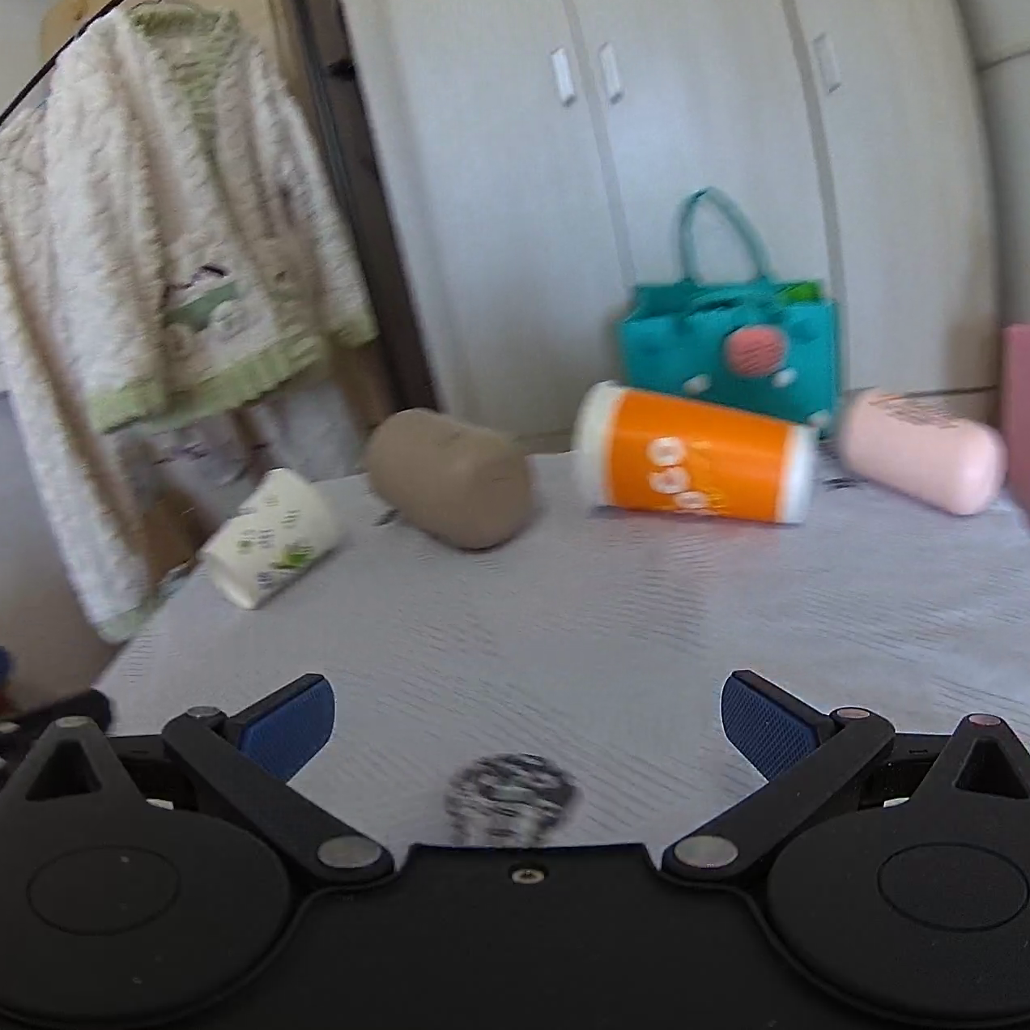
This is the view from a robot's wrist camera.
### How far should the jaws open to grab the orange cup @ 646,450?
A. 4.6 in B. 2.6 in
B. 2.6 in

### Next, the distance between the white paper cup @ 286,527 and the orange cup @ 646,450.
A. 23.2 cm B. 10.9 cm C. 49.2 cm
A. 23.2 cm

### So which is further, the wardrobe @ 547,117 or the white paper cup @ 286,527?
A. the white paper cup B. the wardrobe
B. the wardrobe

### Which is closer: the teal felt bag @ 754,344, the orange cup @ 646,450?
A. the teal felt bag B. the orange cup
B. the orange cup

